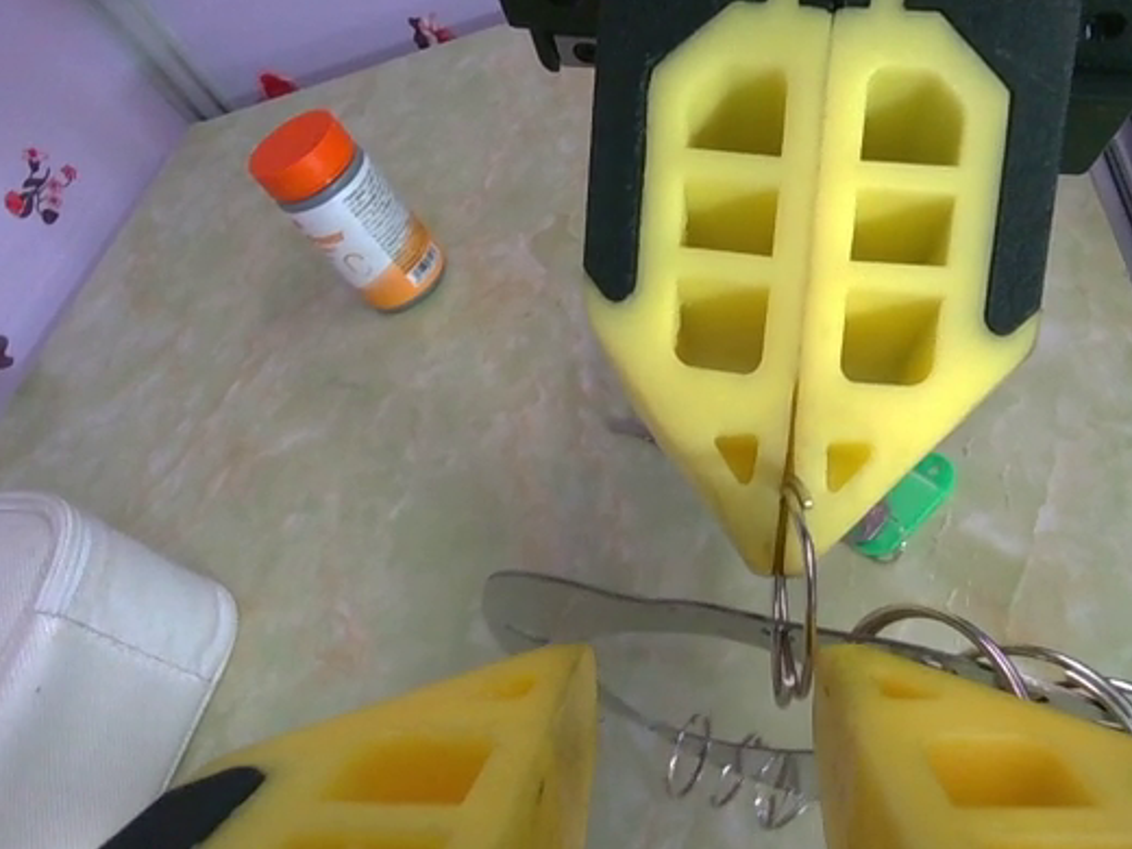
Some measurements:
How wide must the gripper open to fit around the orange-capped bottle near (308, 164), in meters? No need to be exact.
About 0.05 m, judging by the image.
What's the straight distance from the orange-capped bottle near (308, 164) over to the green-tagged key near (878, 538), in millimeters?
I get 328 mm.
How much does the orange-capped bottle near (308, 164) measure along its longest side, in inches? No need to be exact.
I make the orange-capped bottle near (308, 164) about 5 in.
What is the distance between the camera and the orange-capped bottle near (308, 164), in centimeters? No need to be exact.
It's about 43 cm away.
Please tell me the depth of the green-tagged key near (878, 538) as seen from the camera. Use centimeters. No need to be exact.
The camera is 31 cm from the green-tagged key near (878, 538).
